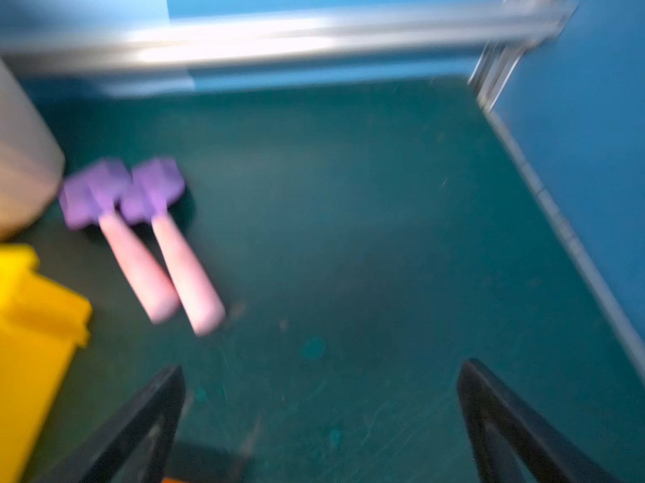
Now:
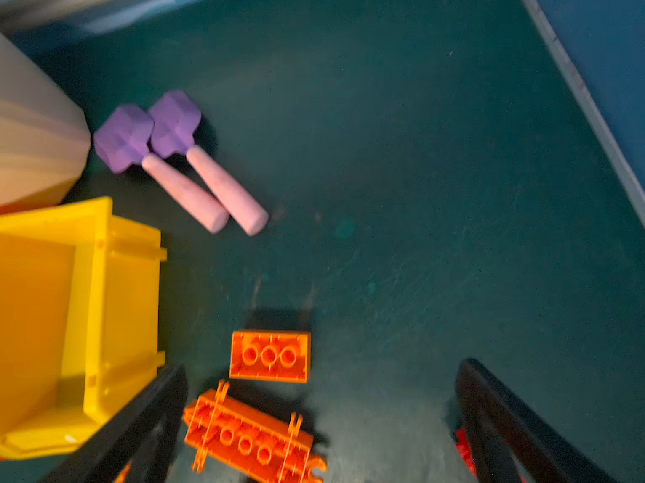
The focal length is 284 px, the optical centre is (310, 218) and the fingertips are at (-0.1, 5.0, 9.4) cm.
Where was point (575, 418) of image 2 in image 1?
out of view
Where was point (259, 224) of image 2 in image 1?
[210, 321]
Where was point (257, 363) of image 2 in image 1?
out of view
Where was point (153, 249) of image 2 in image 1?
[70, 328]
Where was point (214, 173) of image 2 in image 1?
[177, 249]
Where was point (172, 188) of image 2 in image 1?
[123, 256]
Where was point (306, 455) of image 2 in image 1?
out of view
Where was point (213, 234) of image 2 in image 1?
[153, 322]
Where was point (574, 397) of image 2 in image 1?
out of view
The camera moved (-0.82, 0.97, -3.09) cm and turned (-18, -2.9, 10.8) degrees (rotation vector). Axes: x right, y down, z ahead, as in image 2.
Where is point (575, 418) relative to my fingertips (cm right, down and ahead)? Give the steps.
Match in image 1: out of view, so can't triangulate
Depth ≈ 20.9 cm
Right of the camera ≈ 19.6 cm
Down from the camera ≈ 13.9 cm
From the fingertips = (right, down, depth) - fingertips = (19.6, 13.9, 20.9) - (-0.1, 5.0, 9.4) = (19.7, 8.9, 11.5) cm
Would closing now pinch that exact spot? no
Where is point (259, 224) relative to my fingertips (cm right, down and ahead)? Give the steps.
Match in image 1: (210, 321)
Lens distortion: small, but non-square pixels can throw off triangulation
Depth ≈ 26.6 cm
Right of the camera = (x - centre x) × depth / focal length = (259 - 310) × 26.6 / 284 = -4.8 cm
Down from the camera = (y - centre y) × depth / focal length = (224 - 218) × 26.6 / 284 = 0.6 cm
From the fingertips = (right, down, depth) - fingertips = (-4.8, 0.6, 26.6) - (-0.1, 5.0, 9.4) = (-4.7, -4.4, 17.2) cm
Would closing now pinch that exact spot? no
